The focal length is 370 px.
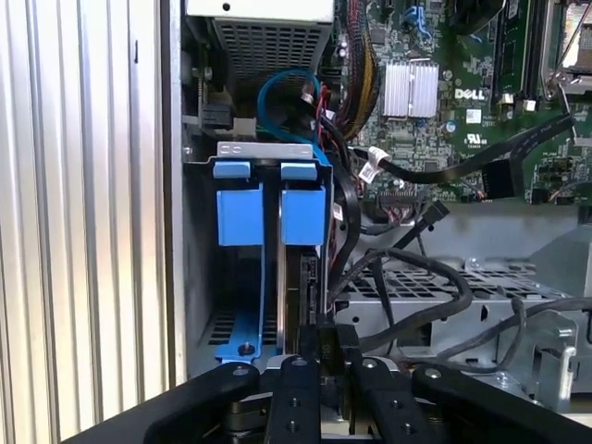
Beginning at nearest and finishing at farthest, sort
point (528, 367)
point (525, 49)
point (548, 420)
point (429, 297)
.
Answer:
point (548, 420) < point (528, 367) < point (429, 297) < point (525, 49)

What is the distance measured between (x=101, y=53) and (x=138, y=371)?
0.28 meters

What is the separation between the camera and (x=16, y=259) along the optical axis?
0.31 m

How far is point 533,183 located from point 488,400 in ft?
0.94

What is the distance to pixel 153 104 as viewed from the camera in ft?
1.02

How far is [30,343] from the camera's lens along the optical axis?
322 mm

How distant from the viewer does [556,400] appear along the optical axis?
0.19 m

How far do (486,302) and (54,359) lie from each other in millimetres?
364

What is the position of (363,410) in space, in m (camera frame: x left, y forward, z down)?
(-0.019, 0.103, 0.052)

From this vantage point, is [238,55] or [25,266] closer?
[238,55]

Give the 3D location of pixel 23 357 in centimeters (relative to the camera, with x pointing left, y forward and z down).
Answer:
(24.4, 32.3, 11.7)

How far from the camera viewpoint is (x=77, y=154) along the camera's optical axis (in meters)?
0.31

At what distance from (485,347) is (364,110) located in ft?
0.58

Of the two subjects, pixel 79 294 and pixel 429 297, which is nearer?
pixel 429 297

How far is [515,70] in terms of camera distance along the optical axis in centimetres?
28.2

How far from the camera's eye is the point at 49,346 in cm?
32.7

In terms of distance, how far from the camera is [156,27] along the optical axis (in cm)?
30.4

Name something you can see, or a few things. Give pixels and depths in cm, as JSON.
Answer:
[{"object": "disk", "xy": [303, 214], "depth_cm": 17.3}]
